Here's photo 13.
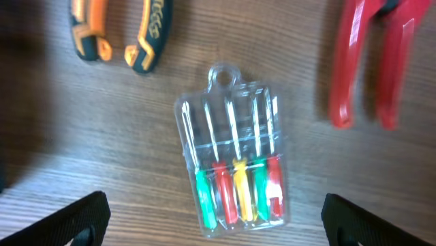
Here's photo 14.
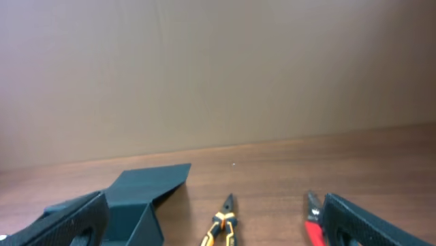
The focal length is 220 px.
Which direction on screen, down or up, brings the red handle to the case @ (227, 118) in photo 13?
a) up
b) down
a) up
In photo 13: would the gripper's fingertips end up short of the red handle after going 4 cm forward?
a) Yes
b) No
a) Yes
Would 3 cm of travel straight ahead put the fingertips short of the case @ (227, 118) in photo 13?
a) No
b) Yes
b) Yes
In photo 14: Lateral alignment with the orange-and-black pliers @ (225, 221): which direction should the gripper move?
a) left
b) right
b) right
